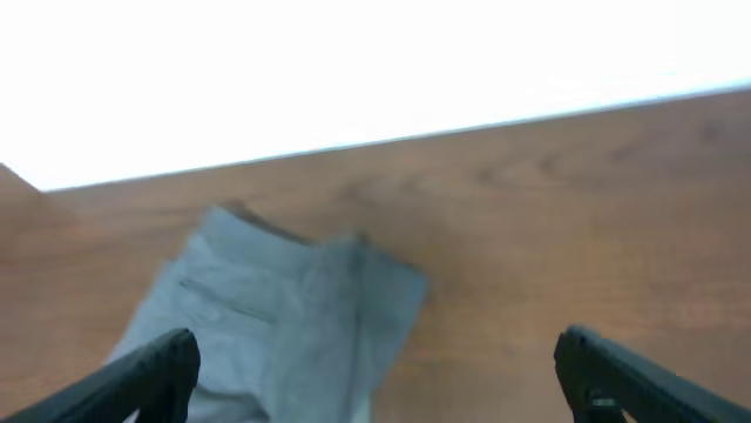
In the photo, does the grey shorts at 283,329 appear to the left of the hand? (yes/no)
Yes
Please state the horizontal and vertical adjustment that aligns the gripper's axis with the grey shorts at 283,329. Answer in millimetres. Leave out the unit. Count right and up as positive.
[-91, -191]
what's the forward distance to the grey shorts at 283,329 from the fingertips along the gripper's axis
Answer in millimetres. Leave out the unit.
210
